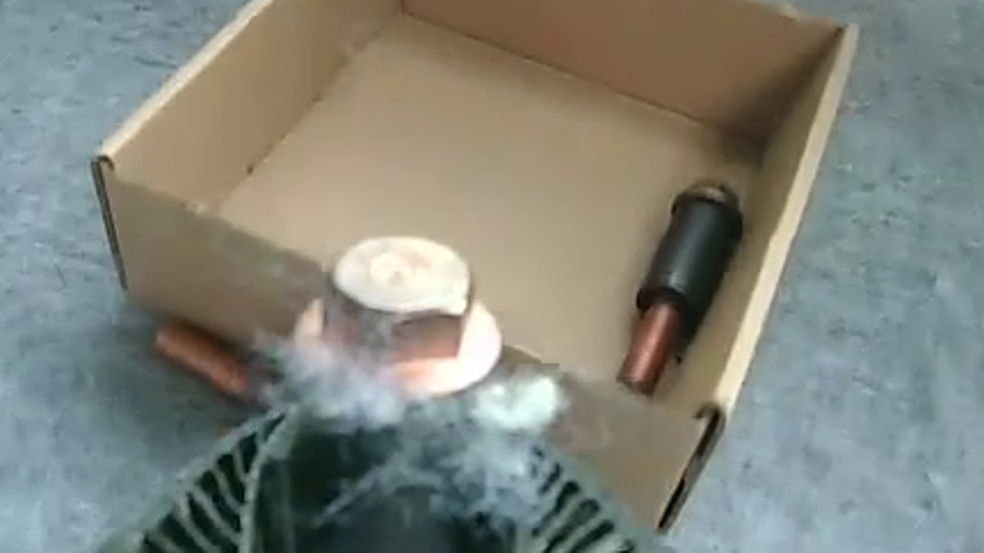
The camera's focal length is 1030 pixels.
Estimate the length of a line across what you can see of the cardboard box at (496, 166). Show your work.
Real size ≈ 15.2 cm
Opposite edges: (208, 43), (775, 286)
Apparent size = √((775 - 208)² + (286 - 43)²) = 617 px
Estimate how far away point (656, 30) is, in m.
0.325
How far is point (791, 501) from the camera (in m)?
0.249
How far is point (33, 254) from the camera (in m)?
0.281
